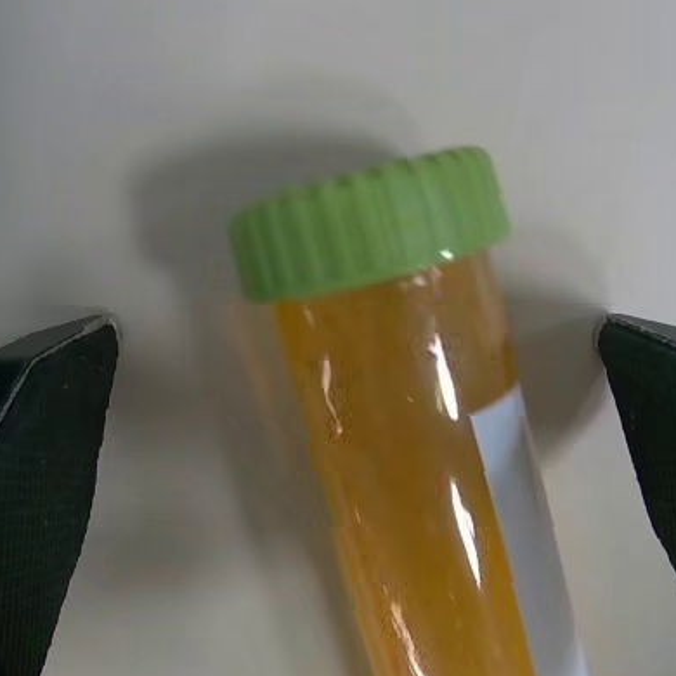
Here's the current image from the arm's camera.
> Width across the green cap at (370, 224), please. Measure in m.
0.013 m
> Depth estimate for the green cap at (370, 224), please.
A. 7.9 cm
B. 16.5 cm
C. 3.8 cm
A
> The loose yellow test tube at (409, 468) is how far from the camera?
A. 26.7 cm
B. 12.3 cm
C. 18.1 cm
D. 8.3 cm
D
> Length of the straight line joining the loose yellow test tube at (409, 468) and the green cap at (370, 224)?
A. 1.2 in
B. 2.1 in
A
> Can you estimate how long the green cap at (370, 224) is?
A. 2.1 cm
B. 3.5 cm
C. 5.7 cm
B
